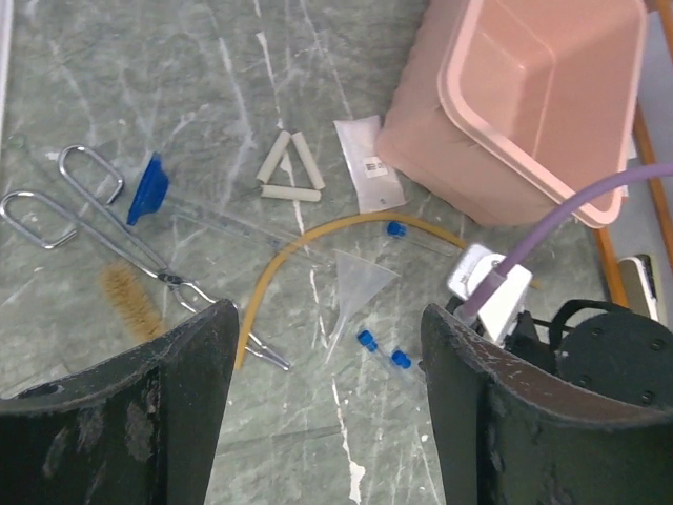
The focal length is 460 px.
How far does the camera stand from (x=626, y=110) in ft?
1.435

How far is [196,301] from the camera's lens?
364 millimetres

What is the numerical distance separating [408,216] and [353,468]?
0.816ft

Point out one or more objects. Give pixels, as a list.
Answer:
- clear funnel (360,285)

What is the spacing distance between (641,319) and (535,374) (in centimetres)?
18.1

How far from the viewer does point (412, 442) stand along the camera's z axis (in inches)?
17.21

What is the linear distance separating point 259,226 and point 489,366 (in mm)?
326

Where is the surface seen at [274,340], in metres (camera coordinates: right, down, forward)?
(-0.052, 0.075, 0.389)

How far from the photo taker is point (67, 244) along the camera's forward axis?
0.329 m

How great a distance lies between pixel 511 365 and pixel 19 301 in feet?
1.097

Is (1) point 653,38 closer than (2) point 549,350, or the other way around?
(2) point 549,350

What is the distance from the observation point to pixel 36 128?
0.331 metres

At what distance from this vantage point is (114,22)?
0.366 meters

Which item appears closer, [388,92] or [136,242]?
[136,242]

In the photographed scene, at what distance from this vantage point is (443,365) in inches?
4.43

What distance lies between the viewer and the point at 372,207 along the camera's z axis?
452 mm

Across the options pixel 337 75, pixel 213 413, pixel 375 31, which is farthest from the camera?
pixel 375 31

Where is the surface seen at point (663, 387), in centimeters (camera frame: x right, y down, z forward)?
(15.2, 6.3, 20.5)
